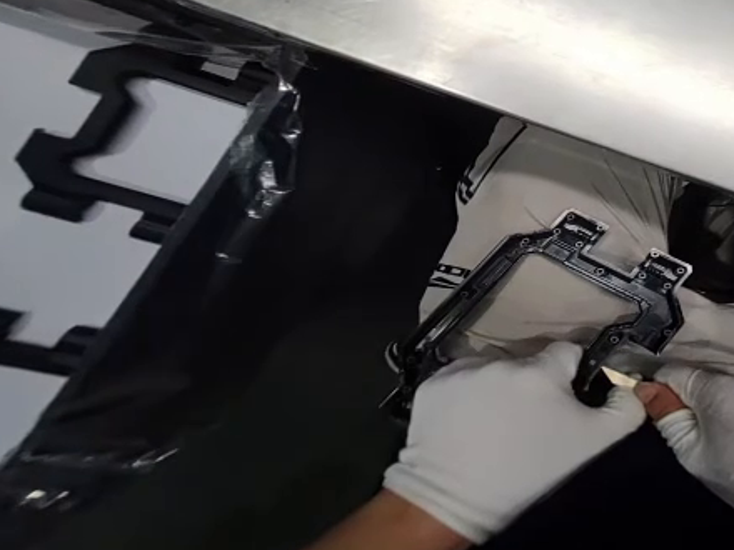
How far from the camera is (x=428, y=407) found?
1.167 feet

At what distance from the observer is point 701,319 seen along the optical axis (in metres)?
0.366

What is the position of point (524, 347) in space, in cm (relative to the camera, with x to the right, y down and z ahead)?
(9.6, 7.1, 40.1)

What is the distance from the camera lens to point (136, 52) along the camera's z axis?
49.1 centimetres

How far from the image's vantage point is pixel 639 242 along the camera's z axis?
38.0 cm

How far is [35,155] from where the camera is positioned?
0.547 meters

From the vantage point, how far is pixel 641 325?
0.345 metres

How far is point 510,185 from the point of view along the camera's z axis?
38.3 centimetres

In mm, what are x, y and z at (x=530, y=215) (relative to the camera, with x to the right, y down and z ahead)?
(93, -46, 374)

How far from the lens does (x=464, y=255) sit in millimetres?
438

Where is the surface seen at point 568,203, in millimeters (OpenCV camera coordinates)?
(114, -55, 359)

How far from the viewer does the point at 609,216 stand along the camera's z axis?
36.3cm
